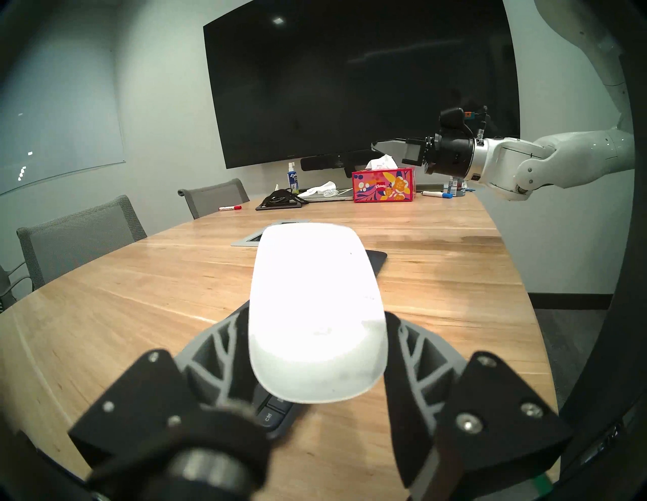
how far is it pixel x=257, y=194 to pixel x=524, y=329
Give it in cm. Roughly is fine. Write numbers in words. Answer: One hundred seventy-five centimetres.
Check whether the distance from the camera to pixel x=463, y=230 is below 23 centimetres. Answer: No.
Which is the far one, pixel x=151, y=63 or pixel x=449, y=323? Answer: Pixel x=151, y=63.
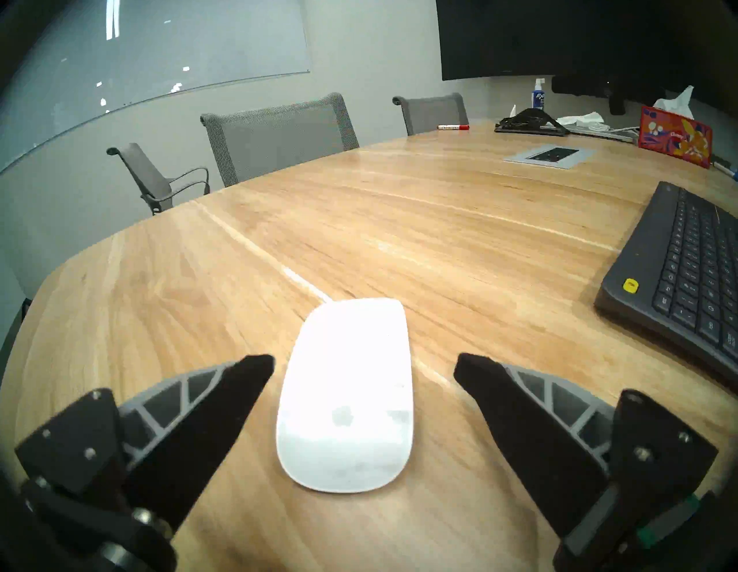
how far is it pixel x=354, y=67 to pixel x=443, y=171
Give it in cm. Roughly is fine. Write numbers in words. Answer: Two hundred two centimetres.
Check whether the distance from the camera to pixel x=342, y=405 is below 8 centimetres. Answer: No.
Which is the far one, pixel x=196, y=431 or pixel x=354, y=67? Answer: Pixel x=354, y=67.
